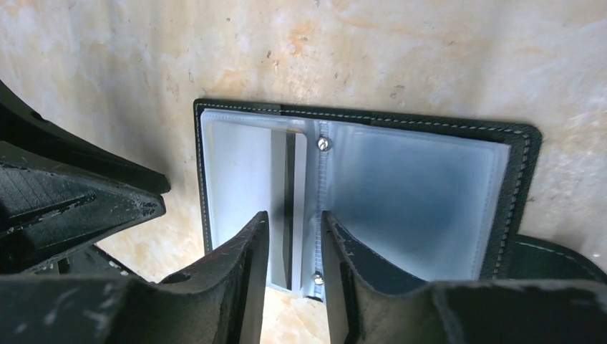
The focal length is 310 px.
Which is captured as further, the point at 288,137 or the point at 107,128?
the point at 107,128

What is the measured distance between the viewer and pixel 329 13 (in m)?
0.126

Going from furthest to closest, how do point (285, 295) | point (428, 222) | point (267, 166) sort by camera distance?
point (285, 295)
point (267, 166)
point (428, 222)

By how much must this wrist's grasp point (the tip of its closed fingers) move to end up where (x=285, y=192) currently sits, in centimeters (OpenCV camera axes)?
(-0.5, -1.1, 0.7)

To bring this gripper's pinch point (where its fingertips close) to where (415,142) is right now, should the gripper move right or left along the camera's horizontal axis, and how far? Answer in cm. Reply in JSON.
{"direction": "right", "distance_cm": 4.8}

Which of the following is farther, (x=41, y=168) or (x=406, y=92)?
(x=41, y=168)

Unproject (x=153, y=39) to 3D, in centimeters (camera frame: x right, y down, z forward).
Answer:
(-8.7, -7.8, 17.7)

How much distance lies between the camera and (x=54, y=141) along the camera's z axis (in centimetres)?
17.4

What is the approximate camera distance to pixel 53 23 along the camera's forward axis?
8.69 inches

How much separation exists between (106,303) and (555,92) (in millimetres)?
128

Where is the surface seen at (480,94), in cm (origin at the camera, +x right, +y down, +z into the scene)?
(6.2, -2.8, 10.8)

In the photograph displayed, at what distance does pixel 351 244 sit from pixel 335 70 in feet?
0.241

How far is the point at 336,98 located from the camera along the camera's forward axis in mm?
134

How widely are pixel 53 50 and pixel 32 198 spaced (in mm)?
145

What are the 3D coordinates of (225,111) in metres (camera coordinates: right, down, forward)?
(-0.041, -0.033, 0.163)

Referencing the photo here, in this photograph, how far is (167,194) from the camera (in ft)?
0.694

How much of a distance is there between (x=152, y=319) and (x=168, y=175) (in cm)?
18.4

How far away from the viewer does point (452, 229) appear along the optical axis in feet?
0.407

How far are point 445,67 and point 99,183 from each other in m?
0.169

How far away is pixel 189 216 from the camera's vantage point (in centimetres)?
20.7

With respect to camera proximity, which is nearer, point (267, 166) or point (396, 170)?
point (396, 170)

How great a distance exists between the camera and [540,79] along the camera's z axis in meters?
0.099

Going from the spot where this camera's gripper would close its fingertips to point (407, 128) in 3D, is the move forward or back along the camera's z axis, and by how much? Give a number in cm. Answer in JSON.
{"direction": "back", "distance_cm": 2.6}

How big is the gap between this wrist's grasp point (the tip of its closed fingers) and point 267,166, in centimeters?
3.0

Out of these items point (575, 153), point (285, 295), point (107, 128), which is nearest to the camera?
point (575, 153)

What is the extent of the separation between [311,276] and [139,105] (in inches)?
6.02

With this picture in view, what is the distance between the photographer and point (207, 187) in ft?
0.605
